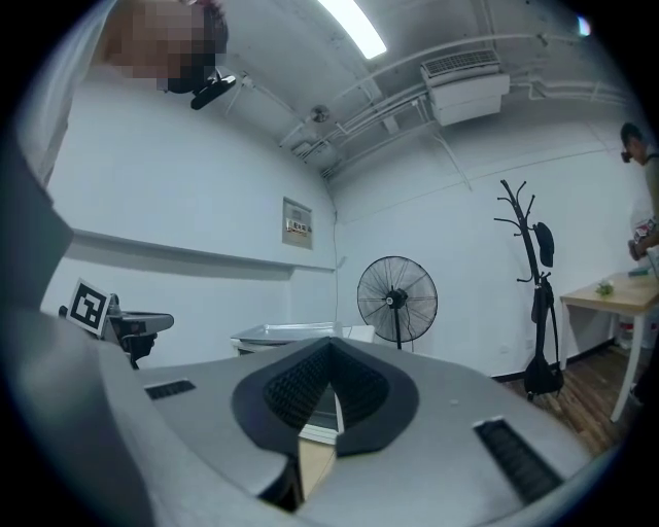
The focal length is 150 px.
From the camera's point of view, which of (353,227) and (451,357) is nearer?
(451,357)

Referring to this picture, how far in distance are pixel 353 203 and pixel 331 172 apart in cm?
76.6

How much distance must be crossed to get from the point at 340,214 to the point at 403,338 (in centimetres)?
184.3

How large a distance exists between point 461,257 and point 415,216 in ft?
2.252

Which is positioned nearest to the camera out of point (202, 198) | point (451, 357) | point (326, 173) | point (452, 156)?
point (202, 198)

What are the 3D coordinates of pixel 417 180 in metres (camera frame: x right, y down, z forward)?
(1.092, -0.970, 1.670)

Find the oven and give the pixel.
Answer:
(288, 332)

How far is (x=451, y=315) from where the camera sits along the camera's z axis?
124.7 cm

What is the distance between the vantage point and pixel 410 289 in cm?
125.1

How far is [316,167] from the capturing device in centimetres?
235.4

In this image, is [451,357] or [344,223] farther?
[344,223]

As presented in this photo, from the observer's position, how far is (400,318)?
1.316m

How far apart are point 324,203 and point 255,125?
1460 millimetres

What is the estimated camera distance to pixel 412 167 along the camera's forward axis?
1715mm

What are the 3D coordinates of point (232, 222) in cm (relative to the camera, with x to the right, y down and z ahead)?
(-82.2, -29.7, 116.1)

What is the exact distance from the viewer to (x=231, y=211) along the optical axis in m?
1.167

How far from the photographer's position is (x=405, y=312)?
50.62 inches

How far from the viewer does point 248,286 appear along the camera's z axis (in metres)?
1.326
